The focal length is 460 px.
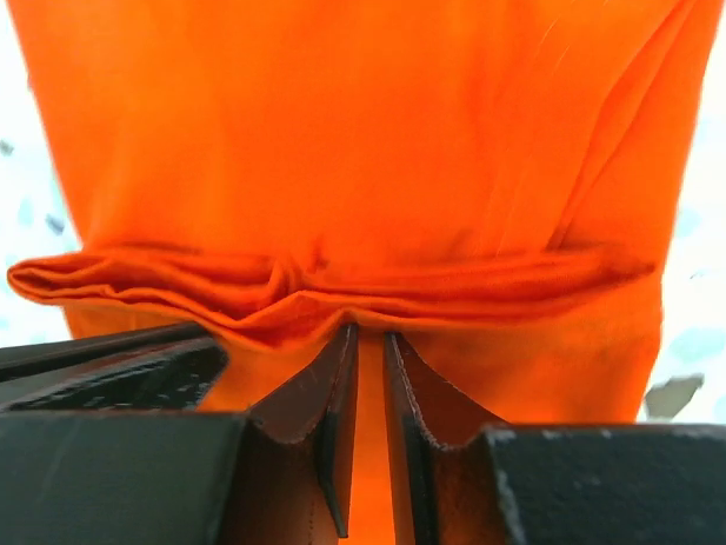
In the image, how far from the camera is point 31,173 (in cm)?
20.4

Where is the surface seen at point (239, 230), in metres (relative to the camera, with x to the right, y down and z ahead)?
(-0.042, -0.014, 0.161)

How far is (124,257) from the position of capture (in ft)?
0.56

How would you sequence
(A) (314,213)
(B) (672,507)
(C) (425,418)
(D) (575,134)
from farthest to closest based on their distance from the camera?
(A) (314,213)
(D) (575,134)
(C) (425,418)
(B) (672,507)

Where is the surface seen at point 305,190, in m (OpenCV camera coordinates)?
(-0.018, -0.026, 0.149)

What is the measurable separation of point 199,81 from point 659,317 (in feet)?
0.53

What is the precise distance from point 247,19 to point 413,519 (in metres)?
0.14

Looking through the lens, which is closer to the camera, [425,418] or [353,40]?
[425,418]

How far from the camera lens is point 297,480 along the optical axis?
0.161 ft

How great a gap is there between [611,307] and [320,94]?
0.344ft

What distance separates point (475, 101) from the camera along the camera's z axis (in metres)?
0.13

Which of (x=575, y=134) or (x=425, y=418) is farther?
(x=575, y=134)

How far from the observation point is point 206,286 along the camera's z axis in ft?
0.53

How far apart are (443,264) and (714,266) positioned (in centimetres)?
7.7

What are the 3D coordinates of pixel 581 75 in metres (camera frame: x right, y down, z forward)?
(0.055, -0.050, 0.115)

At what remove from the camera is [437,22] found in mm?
124

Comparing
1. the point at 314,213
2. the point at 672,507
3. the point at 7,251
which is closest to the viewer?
the point at 672,507

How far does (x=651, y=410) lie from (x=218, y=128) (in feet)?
0.56

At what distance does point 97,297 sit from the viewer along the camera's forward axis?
0.558 ft

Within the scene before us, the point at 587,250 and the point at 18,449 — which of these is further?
the point at 587,250

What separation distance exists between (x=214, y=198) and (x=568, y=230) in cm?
11.5

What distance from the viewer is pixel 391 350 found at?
0.12 m

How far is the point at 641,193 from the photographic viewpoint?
12.2cm
